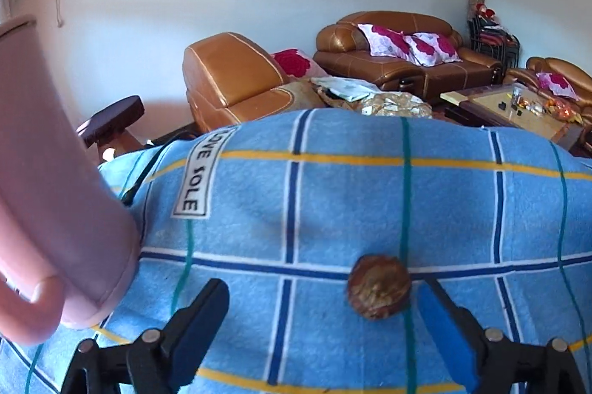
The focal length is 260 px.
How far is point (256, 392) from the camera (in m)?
0.115
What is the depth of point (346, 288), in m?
0.153
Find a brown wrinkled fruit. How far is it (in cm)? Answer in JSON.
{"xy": [379, 293], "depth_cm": 14.1}
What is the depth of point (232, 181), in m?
0.178
